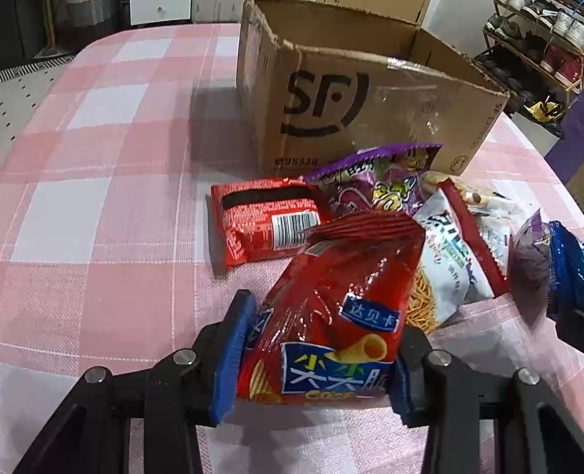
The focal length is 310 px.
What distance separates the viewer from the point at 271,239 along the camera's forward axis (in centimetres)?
19.1

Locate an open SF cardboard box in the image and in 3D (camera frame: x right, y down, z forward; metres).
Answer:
[362, 99], at (0.044, -0.088, 0.183)

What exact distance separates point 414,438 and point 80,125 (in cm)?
39.5

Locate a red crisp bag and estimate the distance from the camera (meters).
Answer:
(346,305), 0.088 meters

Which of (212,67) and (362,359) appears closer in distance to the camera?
(362,359)

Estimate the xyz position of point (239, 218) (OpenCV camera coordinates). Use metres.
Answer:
(-0.033, -0.012, 0.191)

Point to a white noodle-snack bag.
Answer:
(452, 255)

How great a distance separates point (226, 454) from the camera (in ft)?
0.426

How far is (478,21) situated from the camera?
1.999 meters

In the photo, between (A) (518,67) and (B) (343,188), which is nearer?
(B) (343,188)

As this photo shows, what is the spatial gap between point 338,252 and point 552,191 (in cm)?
45.2

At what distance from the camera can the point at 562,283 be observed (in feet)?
0.419

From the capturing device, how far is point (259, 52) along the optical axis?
18.9 cm

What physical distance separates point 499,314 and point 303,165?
0.195 metres

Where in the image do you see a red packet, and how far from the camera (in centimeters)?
(266,220), 19.3 centimeters

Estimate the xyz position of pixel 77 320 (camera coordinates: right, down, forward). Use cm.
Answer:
(-13.3, 5.2, 15.5)

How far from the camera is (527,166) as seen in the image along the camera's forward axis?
36.9 centimetres

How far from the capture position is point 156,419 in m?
0.054

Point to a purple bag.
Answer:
(382,179)

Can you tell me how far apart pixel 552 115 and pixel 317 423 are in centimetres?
198.2

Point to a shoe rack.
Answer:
[548,33]

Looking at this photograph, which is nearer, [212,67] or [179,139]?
[179,139]

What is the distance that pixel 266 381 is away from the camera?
87mm
